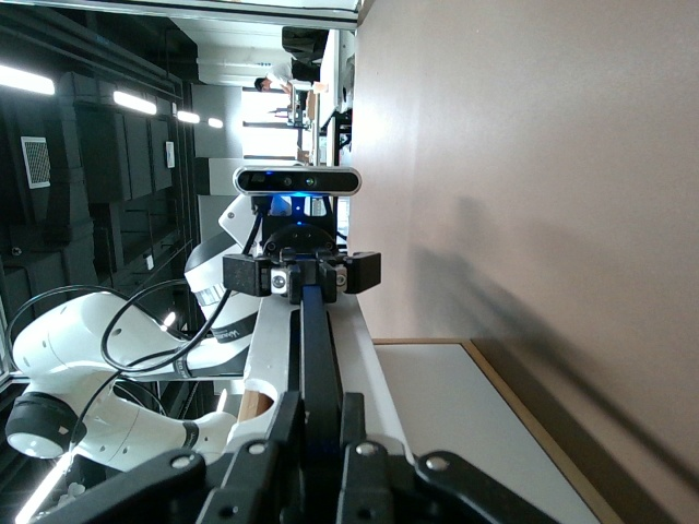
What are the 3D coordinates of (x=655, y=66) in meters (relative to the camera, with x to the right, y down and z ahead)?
(0.148, -0.097, 0.205)

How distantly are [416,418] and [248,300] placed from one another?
25.8cm

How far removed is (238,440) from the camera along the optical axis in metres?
0.137

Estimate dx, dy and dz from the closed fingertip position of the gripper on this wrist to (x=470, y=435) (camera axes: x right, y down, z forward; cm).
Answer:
(9.1, 5.7, 12.3)

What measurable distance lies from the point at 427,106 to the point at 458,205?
19.0 cm

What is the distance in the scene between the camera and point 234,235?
40.2 cm

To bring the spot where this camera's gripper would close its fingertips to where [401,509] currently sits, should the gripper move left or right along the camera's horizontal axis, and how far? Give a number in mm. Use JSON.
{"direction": "right", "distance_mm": 23}

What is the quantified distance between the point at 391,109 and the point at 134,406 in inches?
28.35

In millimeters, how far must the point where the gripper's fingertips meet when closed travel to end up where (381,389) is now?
32

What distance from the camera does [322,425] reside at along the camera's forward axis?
5.77 inches

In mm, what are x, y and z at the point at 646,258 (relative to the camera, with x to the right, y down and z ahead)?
(147, -3, 210)

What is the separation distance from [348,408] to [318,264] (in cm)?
15.0

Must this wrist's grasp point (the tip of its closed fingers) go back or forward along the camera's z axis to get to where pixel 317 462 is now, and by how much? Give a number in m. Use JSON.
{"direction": "back", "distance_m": 0.028}

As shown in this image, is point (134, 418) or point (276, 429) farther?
point (134, 418)

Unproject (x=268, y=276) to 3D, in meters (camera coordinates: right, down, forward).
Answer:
(-0.058, 0.009, 0.292)

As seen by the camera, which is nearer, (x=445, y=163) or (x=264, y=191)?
(x=264, y=191)

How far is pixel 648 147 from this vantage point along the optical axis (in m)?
0.209

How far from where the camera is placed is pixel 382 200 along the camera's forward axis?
89.1cm

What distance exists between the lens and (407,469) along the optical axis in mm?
116

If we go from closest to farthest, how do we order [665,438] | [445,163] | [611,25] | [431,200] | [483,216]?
[665,438] → [611,25] → [483,216] → [445,163] → [431,200]

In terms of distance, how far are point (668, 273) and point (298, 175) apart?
25.4cm

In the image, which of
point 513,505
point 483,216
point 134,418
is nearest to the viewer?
point 513,505

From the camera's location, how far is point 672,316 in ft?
0.640

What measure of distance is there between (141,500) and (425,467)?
69 millimetres

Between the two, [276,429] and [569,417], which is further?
[569,417]

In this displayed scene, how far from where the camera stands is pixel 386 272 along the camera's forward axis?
33.28 inches

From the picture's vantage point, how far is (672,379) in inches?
7.66
